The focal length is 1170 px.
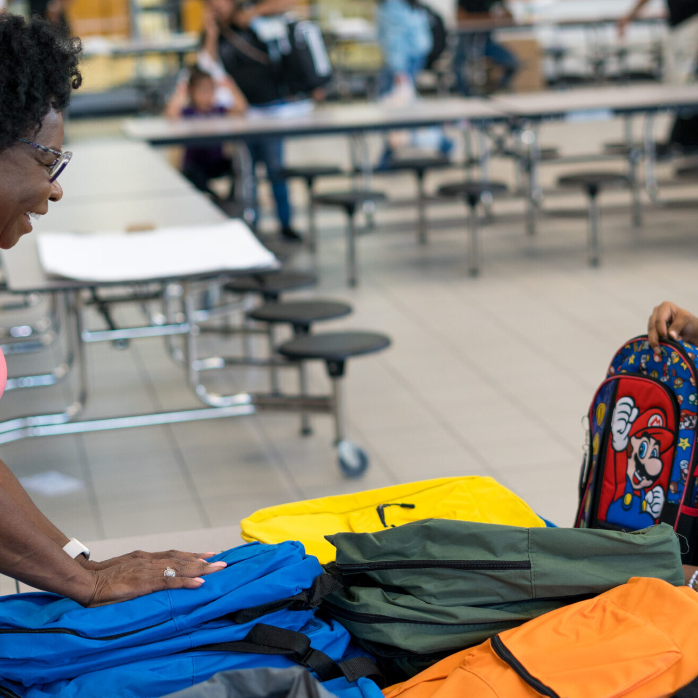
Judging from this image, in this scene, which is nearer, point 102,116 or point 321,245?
point 321,245

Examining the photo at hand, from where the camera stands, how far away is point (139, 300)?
4.38m

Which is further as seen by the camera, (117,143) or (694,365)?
(117,143)

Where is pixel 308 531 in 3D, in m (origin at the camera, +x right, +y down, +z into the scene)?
(-0.06, 0.28, 1.81)

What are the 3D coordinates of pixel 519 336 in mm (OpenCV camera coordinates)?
(739, -54, 5034)

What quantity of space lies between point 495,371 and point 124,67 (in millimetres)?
10989

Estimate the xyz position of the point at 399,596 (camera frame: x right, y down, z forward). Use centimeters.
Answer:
(7, 32, 152)

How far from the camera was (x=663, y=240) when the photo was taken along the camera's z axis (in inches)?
263

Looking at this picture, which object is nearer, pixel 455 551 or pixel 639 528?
pixel 455 551

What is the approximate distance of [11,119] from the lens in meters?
1.38

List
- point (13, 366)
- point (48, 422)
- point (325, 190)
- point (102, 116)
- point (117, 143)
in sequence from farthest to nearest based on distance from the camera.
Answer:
point (102, 116) > point (325, 190) > point (117, 143) > point (13, 366) > point (48, 422)

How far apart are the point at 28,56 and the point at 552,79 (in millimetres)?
11342

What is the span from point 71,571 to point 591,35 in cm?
1341

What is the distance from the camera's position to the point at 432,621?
4.89ft

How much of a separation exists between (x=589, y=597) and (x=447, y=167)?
5.37 metres

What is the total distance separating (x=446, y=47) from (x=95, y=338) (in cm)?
830

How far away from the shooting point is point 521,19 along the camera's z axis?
13.5m

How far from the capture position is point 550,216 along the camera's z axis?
6899 millimetres

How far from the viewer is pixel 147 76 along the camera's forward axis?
14.1 metres

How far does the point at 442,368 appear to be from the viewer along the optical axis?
4.69 m

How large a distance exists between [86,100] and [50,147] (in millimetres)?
10724

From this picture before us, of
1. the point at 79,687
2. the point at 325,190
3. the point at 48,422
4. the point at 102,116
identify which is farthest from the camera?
the point at 102,116

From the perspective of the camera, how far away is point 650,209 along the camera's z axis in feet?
24.7
